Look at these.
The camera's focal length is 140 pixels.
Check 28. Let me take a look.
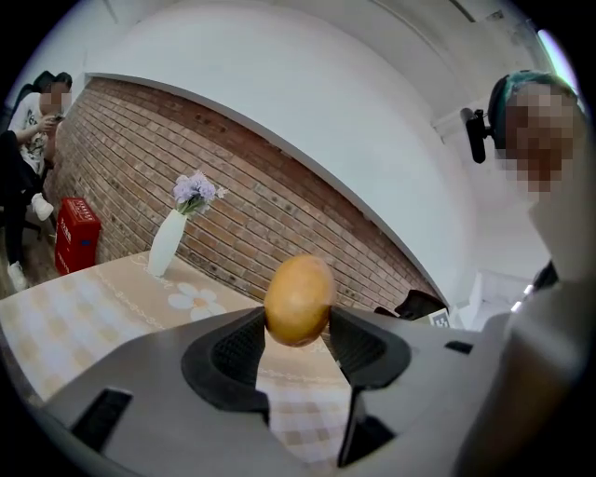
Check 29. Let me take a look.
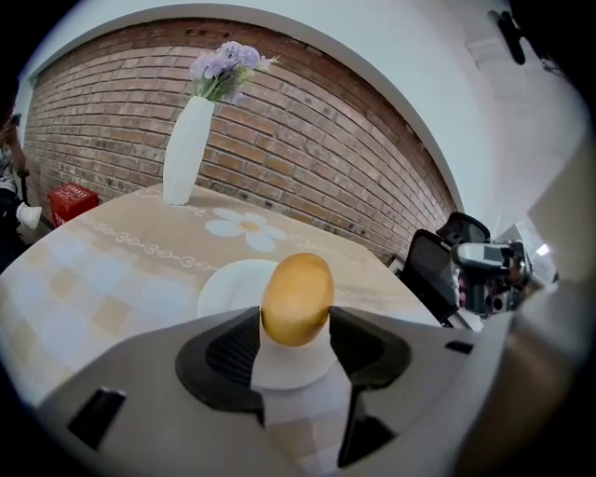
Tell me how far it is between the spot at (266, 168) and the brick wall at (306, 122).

0.251 meters

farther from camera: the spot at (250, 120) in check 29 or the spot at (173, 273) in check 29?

The spot at (250, 120) in check 29

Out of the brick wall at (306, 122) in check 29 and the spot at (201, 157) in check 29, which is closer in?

The spot at (201, 157) in check 29

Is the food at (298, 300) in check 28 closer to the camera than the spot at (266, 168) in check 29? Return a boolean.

True

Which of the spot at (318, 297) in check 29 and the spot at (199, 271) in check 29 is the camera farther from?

The spot at (199, 271) in check 29

